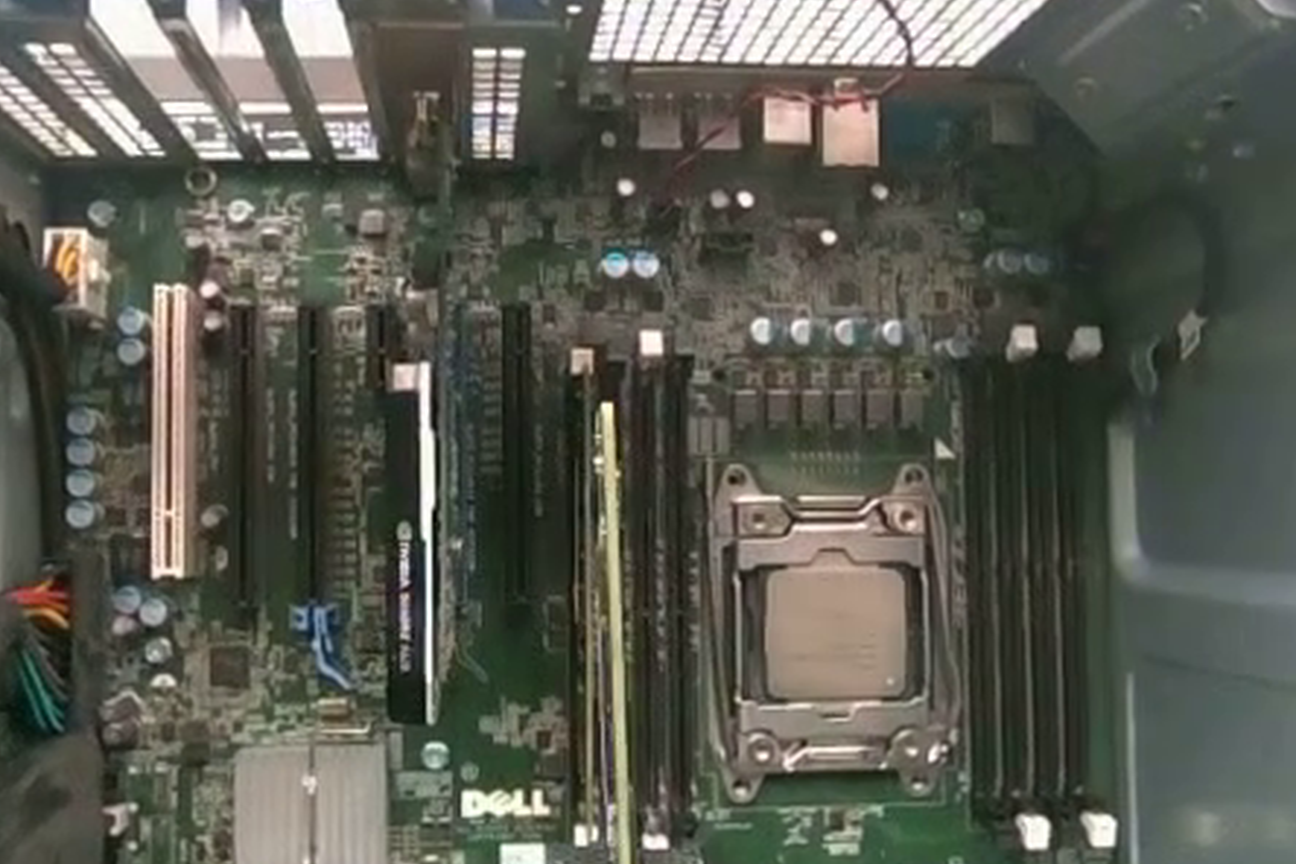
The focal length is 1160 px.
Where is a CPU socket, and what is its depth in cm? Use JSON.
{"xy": [830, 608], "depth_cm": 35.1}
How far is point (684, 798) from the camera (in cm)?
34.8
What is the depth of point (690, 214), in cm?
35.9
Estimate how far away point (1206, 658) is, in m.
0.318
